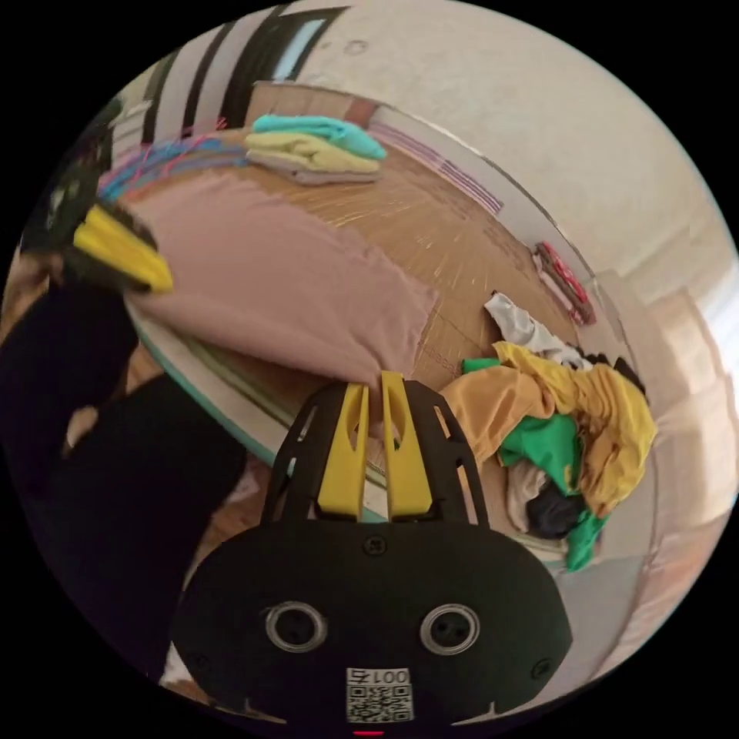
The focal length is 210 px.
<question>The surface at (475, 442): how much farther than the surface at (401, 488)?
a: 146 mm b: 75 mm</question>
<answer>a</answer>
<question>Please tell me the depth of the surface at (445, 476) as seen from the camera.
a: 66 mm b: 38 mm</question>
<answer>a</answer>
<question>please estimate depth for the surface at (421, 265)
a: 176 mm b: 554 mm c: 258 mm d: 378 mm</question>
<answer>d</answer>
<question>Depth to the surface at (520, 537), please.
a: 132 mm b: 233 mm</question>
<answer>b</answer>
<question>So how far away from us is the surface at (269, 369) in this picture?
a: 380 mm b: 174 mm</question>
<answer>b</answer>
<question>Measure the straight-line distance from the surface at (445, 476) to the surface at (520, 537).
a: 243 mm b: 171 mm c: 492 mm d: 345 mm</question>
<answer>d</answer>
